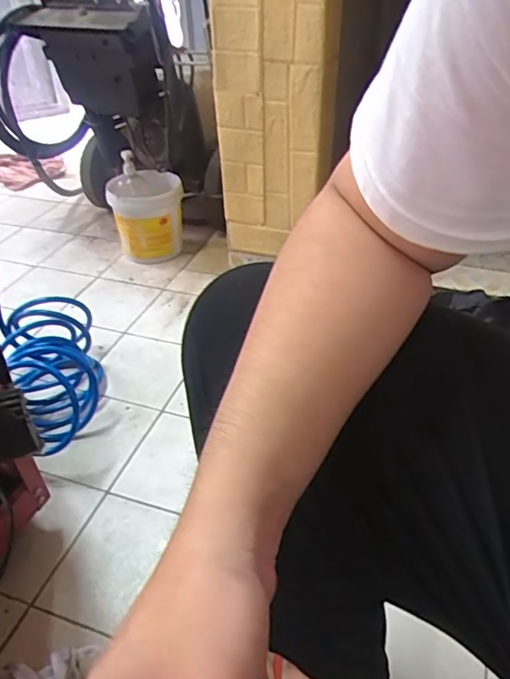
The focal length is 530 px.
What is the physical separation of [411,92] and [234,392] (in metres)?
0.169

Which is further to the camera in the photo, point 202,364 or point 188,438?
point 188,438

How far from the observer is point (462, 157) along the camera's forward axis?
23.6 centimetres

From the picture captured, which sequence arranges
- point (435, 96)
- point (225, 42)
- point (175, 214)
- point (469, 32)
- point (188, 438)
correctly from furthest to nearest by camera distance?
1. point (175, 214)
2. point (225, 42)
3. point (188, 438)
4. point (435, 96)
5. point (469, 32)

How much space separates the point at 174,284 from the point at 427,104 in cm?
123.5

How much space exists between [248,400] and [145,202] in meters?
1.217

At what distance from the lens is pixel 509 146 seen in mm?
222

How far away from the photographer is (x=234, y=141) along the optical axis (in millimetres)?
1229

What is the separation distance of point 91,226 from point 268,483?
1.651 metres

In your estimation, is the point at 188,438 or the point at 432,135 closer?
the point at 432,135

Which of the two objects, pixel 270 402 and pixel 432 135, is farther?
pixel 270 402

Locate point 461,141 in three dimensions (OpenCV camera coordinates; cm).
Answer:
(8.9, -8.6, 23.1)

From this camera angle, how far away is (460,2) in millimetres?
199

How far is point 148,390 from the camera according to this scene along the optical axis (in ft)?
3.621

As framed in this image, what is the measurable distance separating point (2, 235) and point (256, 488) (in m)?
1.717

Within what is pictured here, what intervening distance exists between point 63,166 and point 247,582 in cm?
208.9

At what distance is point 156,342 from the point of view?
1.225 metres

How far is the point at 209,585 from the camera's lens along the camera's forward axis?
0.735 ft

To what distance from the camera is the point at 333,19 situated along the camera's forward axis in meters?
1.102

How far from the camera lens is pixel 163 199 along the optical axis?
1.428m

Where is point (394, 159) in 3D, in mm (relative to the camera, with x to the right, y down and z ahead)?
(70, -90, 267)

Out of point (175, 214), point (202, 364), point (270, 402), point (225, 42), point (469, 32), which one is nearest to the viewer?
point (469, 32)

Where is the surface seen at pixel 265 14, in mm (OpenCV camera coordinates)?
(22, -666, 1094)
